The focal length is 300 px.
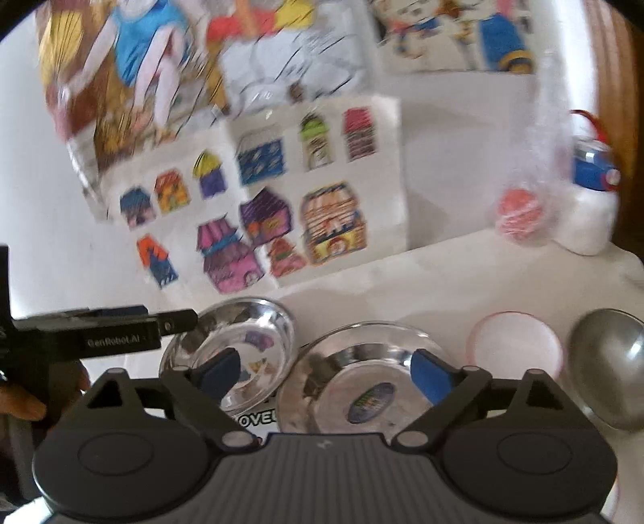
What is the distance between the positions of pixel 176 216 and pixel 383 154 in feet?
0.89

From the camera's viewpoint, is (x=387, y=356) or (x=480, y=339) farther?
(x=387, y=356)

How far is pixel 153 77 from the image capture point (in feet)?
0.77

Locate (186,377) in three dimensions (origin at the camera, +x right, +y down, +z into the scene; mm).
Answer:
(-44, 31, 84)

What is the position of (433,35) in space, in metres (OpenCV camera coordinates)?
(0.132, -0.299, 0.256)

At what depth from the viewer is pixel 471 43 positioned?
26.2 centimetres

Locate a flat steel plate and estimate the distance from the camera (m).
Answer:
(362,387), 0.270 m

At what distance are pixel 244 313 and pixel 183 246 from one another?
0.411 ft

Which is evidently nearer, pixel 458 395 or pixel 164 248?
pixel 458 395

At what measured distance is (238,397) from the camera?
10.72 inches

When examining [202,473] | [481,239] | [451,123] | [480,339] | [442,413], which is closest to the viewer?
[202,473]

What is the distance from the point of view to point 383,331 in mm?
301

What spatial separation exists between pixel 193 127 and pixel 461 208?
378 mm

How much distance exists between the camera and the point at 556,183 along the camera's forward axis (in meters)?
0.27

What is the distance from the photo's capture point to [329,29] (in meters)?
0.24

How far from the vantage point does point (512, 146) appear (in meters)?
0.35

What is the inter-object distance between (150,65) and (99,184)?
0.16m

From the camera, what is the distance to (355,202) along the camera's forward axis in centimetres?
37.4
